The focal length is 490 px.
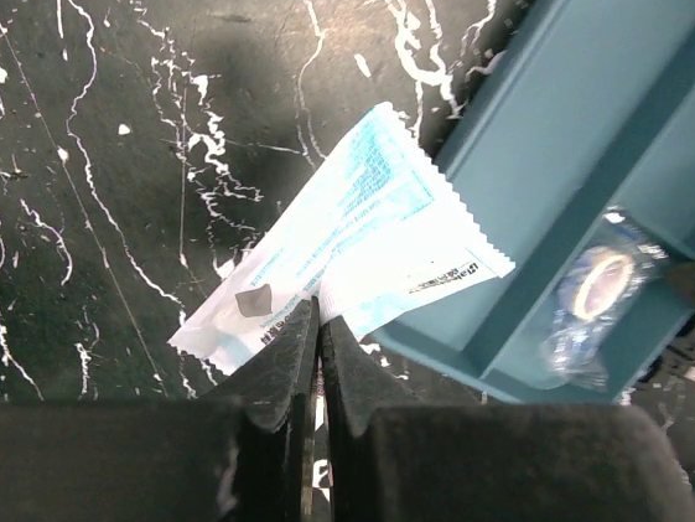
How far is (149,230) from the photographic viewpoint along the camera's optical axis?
8.23 inches

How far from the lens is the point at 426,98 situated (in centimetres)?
21.2

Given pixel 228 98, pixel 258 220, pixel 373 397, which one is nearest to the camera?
pixel 373 397

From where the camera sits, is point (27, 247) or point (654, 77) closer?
point (27, 247)

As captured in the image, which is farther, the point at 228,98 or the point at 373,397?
the point at 228,98

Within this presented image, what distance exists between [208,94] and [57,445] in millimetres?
185

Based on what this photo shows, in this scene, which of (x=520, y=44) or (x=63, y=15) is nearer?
(x=63, y=15)

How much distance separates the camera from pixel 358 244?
0.128 metres

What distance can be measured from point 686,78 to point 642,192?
0.183 feet

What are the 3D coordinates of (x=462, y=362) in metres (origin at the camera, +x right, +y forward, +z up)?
(0.059, 0.255, -0.052)

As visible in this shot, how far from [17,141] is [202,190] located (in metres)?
0.074

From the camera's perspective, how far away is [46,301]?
211 millimetres

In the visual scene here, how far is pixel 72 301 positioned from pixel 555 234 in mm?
233

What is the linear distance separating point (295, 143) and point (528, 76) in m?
0.108

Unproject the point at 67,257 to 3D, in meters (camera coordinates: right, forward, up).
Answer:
(-0.122, 0.206, 0.002)

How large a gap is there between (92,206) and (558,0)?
20.7 cm

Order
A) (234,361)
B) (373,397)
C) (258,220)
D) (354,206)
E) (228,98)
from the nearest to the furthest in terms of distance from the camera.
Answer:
(373,397) < (354,206) < (234,361) < (228,98) < (258,220)

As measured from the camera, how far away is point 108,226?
0.205 metres

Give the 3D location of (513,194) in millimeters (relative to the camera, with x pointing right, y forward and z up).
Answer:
(80, 236, 32)

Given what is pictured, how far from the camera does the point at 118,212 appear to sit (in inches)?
8.02

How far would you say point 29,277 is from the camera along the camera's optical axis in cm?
20.6

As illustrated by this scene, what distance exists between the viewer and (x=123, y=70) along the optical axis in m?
0.184

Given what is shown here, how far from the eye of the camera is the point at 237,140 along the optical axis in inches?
7.98
